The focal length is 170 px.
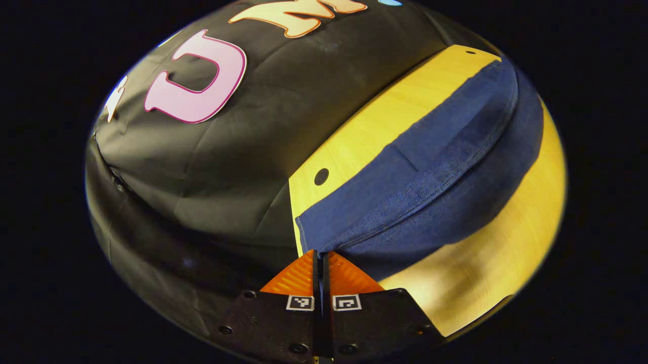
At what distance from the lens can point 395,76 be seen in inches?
15.05

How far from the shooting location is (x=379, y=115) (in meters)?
0.392

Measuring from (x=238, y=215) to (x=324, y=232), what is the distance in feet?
1.304

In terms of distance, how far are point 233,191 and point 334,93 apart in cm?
47.3

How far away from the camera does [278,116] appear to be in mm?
369

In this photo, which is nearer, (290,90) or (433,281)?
(433,281)

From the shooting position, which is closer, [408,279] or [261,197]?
[408,279]

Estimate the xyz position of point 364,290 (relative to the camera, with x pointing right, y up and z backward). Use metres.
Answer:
(0.024, -0.071, -0.074)

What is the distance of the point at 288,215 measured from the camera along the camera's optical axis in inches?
25.56

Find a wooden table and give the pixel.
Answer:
[486,263]

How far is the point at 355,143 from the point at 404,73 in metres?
0.373

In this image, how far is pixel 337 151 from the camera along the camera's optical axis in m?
0.451

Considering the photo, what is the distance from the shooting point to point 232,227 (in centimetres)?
57.5

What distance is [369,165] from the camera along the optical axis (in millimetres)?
334

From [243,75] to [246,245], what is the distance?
2.267 ft

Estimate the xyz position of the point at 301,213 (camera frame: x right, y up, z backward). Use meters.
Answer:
(-0.060, -0.088, -0.438)

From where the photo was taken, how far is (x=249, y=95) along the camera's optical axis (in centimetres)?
29.6
